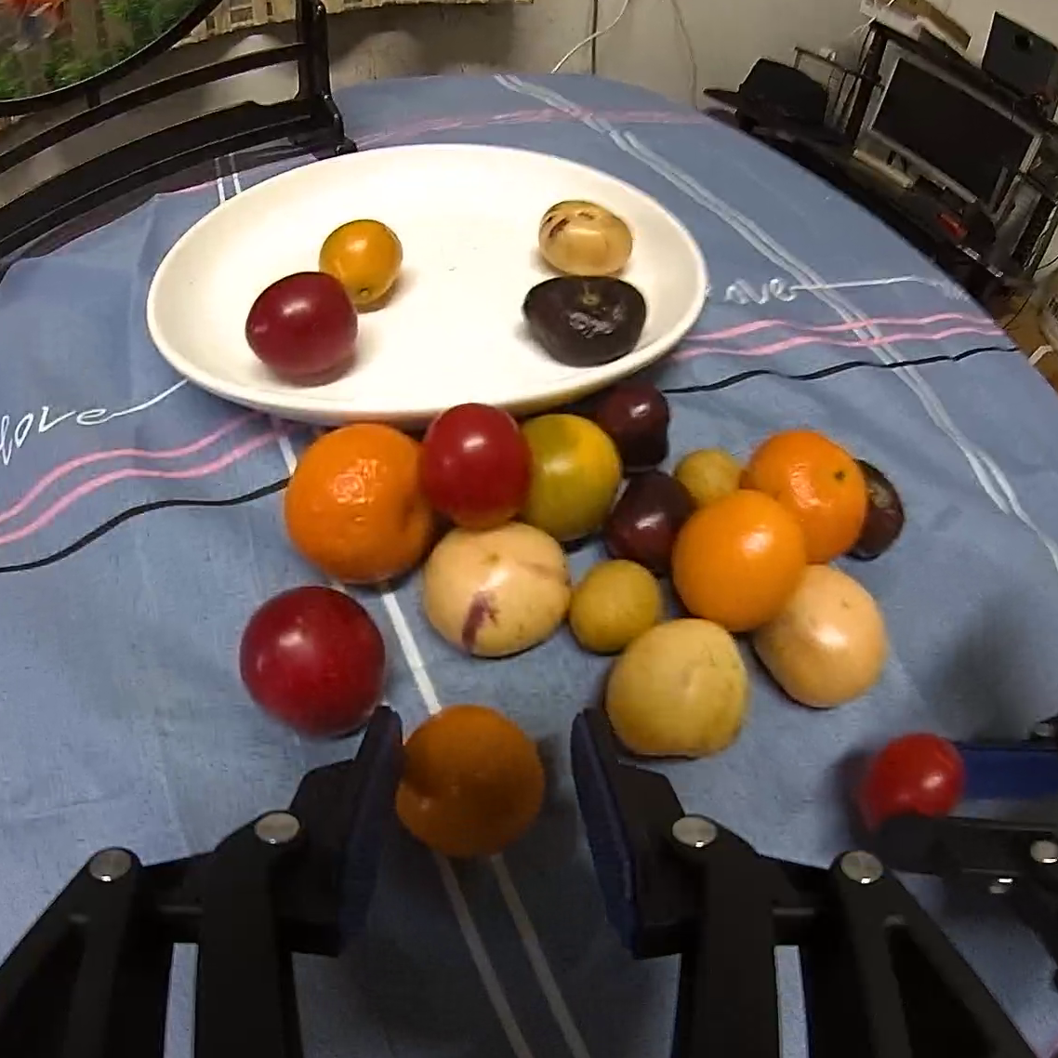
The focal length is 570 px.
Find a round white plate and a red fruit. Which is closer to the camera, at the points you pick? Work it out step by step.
Round white plate: pixel (447, 341), depth ≈ 22.0 cm
Red fruit: pixel (312, 647), depth ≈ 12.9 cm
Comparison: 12.9 < 22.0
Closer: red fruit
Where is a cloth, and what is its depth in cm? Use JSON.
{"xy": [19, 723], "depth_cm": 13.6}
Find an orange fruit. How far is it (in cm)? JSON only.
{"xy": [468, 794], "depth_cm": 11.3}
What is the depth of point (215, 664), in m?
0.155
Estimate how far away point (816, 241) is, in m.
0.303
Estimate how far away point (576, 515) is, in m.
0.163
